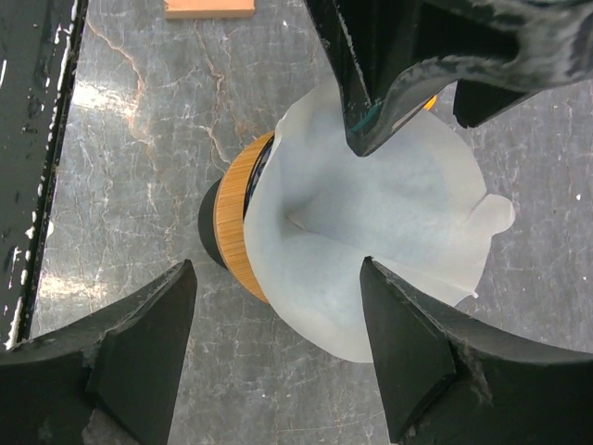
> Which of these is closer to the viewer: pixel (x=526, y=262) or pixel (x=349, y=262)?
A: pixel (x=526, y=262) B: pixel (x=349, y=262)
B
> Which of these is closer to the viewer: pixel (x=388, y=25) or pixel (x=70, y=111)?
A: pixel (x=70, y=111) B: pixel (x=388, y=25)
B
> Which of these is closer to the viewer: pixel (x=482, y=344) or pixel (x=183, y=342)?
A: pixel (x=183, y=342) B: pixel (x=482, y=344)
B
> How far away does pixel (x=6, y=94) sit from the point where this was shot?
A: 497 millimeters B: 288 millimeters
B
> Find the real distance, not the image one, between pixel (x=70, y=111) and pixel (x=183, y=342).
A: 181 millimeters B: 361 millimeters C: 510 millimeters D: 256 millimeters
D
